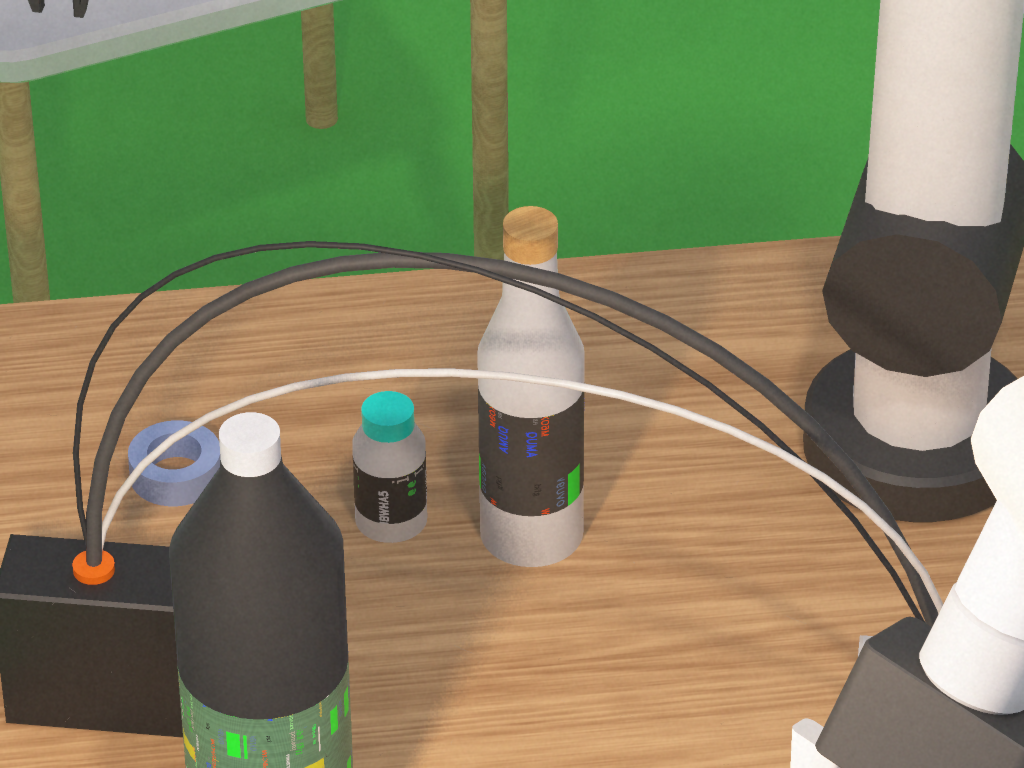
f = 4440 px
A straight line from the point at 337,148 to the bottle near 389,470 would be 1.35 m long.
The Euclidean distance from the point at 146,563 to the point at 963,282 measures 0.48 m.
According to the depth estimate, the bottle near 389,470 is 2.54 m from the camera.
